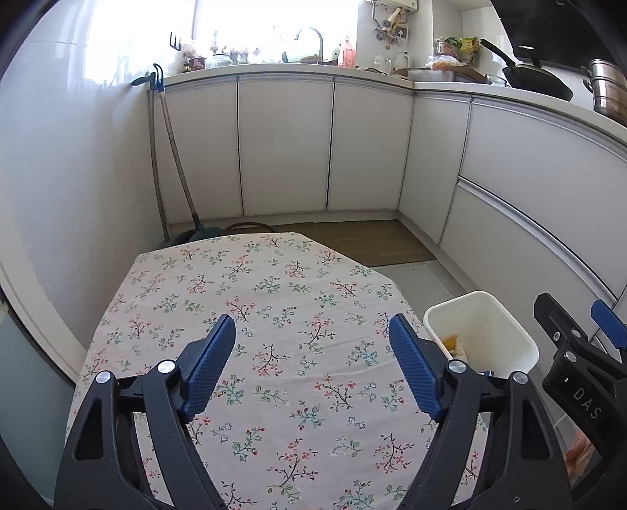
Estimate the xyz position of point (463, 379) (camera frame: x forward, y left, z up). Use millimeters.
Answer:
(62, -51, -42)

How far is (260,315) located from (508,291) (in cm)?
72.6

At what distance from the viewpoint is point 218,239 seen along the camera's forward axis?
55.1 centimetres

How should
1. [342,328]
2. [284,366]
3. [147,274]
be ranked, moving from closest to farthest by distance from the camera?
[284,366] → [342,328] → [147,274]

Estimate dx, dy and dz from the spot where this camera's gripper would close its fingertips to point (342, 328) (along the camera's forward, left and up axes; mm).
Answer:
(245, -47, -81)

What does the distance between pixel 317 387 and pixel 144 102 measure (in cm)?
110.0

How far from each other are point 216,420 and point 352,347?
223 millimetres

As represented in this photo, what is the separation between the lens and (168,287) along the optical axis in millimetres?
420

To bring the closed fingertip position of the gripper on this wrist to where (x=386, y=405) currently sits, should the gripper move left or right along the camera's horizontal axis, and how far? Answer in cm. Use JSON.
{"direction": "right", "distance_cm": 9.6}

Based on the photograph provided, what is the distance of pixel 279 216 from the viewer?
1.155 m

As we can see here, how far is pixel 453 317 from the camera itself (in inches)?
17.70

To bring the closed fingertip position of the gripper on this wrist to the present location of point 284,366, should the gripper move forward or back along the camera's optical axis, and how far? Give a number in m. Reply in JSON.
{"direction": "forward", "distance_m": 0.183}

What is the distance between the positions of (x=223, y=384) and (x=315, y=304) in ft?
0.682

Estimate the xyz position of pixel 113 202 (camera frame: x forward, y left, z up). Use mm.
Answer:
(557, 631, 170)

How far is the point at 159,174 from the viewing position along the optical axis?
2.847ft

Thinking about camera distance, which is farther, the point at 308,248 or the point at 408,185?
the point at 408,185

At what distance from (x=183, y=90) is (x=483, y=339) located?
1300 millimetres

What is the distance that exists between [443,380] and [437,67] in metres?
1.140

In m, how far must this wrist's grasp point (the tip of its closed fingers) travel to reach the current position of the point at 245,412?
0.219

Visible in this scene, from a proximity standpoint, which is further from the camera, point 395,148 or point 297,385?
point 395,148

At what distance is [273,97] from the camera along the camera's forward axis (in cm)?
81.8

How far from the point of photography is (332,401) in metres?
0.272

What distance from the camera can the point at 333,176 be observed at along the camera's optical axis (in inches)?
42.27

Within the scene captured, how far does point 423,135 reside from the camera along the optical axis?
91.4cm

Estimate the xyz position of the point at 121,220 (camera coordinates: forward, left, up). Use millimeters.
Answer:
(608, 636, 118)

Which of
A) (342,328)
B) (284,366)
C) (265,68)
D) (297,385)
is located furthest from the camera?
(265,68)

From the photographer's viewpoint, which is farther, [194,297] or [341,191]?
[341,191]
